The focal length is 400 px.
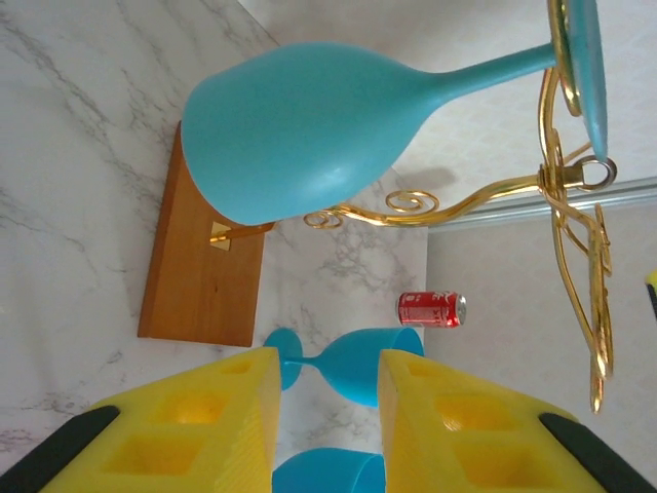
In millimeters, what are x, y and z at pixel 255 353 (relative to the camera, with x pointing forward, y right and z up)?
(86, -15, -23)

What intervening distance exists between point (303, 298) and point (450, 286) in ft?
1.60

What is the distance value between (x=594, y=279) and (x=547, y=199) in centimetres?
9.3

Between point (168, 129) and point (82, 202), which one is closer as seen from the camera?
point (82, 202)

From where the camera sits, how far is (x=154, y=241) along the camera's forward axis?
0.37 meters

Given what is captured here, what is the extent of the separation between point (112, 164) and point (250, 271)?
0.552 ft

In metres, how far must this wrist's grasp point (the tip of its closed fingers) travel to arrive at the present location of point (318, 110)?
0.10

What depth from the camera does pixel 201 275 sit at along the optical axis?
382mm

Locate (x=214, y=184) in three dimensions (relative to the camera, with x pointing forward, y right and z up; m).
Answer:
(0.191, -0.054, 0.029)

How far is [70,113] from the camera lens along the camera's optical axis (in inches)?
12.52

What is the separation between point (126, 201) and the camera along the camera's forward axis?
1.146 ft

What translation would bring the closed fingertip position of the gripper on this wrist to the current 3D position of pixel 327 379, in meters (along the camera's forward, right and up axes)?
(0.324, 0.000, -0.111)

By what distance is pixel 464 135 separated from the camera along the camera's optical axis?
0.68 meters

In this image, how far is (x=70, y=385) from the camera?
0.979 ft

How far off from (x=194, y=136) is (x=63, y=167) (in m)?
0.19

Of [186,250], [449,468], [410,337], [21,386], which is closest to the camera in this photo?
[449,468]

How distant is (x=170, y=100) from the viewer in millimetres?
396

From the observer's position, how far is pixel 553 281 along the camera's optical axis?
79.2 centimetres

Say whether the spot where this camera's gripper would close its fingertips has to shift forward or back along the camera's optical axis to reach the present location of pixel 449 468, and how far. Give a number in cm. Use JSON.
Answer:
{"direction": "back", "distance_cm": 4.4}

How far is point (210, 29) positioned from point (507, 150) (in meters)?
0.52

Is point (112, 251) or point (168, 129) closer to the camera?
point (112, 251)

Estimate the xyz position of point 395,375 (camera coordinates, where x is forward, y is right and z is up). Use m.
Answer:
(0.076, 0.013, -0.025)

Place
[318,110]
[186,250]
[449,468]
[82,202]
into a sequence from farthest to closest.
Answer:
1. [186,250]
2. [82,202]
3. [318,110]
4. [449,468]

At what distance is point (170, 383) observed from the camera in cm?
7.2

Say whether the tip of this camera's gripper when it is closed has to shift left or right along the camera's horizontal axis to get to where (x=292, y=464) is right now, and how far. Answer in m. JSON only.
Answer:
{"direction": "left", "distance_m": 0.030}

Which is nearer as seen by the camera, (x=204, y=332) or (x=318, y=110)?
(x=318, y=110)

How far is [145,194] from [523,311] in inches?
28.92
